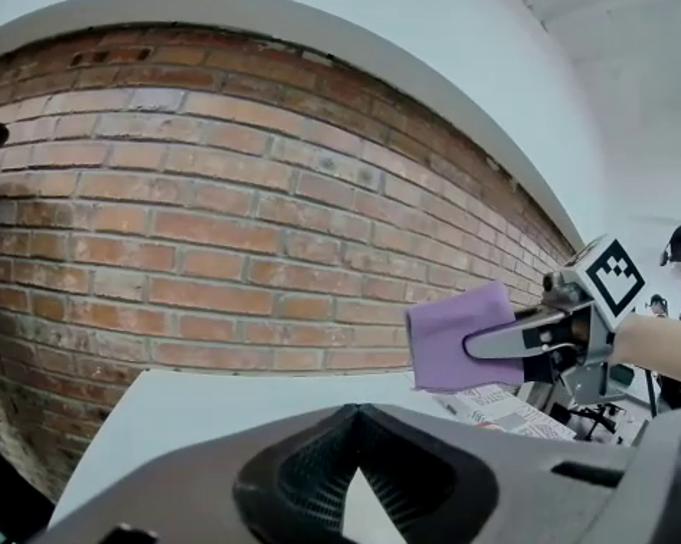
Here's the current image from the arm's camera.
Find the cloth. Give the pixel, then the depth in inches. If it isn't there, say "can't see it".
(459,337), 8 inches

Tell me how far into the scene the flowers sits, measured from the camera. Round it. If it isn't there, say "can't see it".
can't see it

